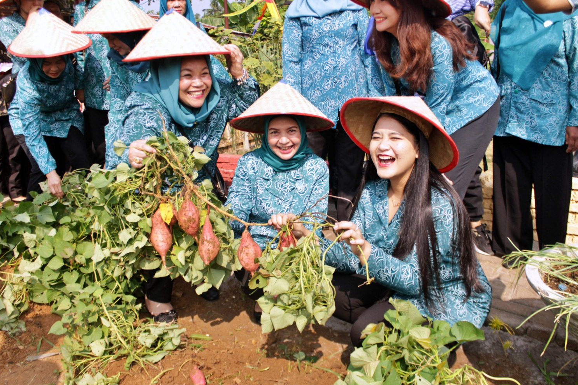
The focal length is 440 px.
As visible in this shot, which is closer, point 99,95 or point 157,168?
point 157,168

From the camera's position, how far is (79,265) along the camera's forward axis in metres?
2.23

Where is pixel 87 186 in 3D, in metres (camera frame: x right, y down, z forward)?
(-1.03, -0.03, 2.23)

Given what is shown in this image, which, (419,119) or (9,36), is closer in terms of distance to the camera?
(419,119)

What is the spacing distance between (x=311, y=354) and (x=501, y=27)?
7.58 feet

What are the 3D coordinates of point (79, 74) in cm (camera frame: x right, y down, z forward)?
(-158, -89, 328)

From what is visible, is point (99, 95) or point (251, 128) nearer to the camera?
point (251, 128)

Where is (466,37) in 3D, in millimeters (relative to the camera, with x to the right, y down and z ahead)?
(1102, -965, 2716)

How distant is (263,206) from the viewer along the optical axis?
248 centimetres

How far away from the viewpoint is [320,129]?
2.73 metres

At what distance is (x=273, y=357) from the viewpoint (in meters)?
2.20

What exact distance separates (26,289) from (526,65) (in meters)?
3.13

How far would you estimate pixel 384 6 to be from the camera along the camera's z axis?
2.36 meters

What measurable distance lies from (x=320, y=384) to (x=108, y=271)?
1.15 metres

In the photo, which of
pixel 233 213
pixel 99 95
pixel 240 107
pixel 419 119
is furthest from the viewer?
pixel 99 95

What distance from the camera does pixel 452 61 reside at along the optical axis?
235 centimetres

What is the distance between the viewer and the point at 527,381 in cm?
199

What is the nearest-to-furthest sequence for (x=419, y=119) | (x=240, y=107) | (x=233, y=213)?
1. (x=419, y=119)
2. (x=233, y=213)
3. (x=240, y=107)

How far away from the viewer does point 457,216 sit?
6.18ft

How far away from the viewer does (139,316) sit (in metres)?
2.46

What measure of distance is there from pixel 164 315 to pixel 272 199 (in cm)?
87

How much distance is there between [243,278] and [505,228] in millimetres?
1904

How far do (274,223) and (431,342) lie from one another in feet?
2.55
